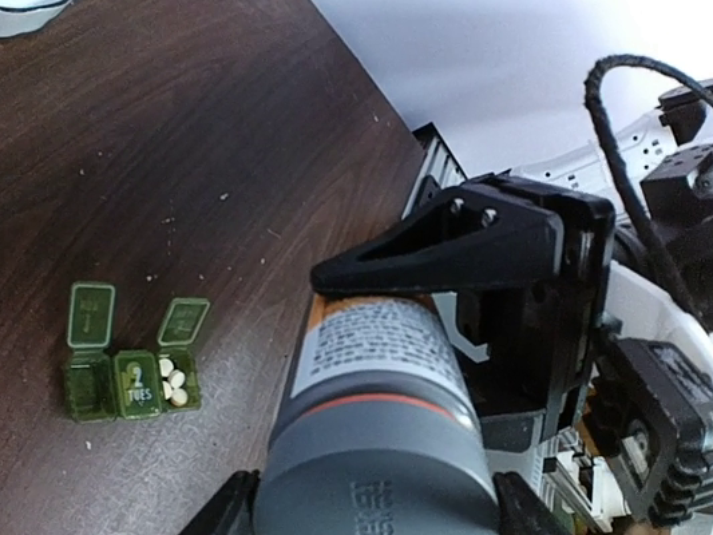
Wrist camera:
(1) The spot at (153, 470) — depth?
(A) 41.3 centimeters
(B) 25.3 centimeters
(C) 67.2 centimeters
(D) 15.5 centimeters
Solution: (B)
(2) does the camera sit more than 3.4 centimeters from the spot at (373, 488)
(A) Yes
(B) No
Solution: (A)
(3) Give me the range from the camera to the spot at (286, 71).
(A) 17.8 centimeters
(B) 29.3 centimeters
(C) 48.0 centimeters
Solution: (C)
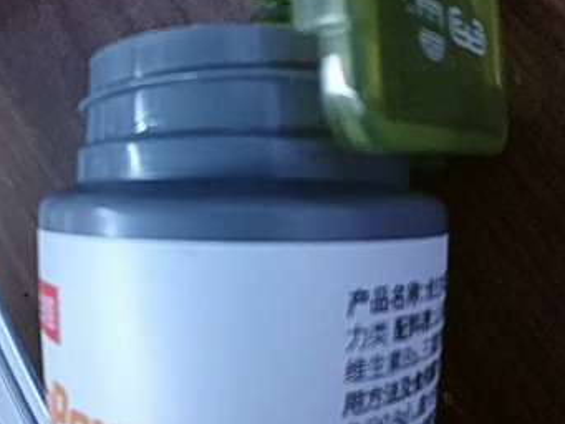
(4) The spot at (469, 181) — depth?
(A) 21.6 centimeters
(B) 9.9 centimeters
(C) 2.1 centimeters
(D) 4.5 centimeters
Solution: (B)
(5) does the camera sit more than 10 centimeters from the spot at (363, 418)
(A) No
(B) Yes
Solution: (A)
(6) Give me the range from the camera to the spot at (549, 386).
(A) 6.4 centimeters
(B) 4.5 centimeters
(C) 12.9 centimeters
(D) 9.1 centimeters
Solution: (D)
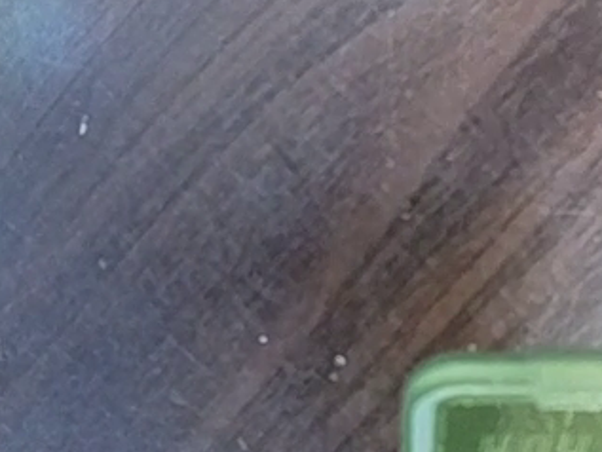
(7) The spot at (126, 194) — depth?
(A) 12.4 centimeters
(B) 8.3 centimeters
Solution: (A)
(8) does the camera sit more than 7 centimeters from the spot at (50, 173)
(A) Yes
(B) No
Solution: (A)
(9) Give me the range from the camera to the spot at (304, 88).
(A) 22.9 centimeters
(B) 47.1 centimeters
(C) 11.1 centimeters
Solution: (C)
